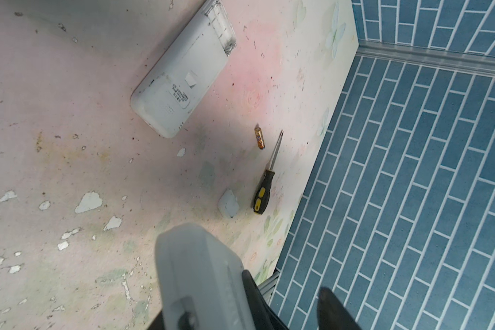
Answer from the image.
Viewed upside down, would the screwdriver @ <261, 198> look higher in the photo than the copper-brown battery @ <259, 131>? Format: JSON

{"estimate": "yes"}

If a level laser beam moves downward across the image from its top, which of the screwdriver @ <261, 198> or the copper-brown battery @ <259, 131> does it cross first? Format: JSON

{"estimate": "the copper-brown battery"}

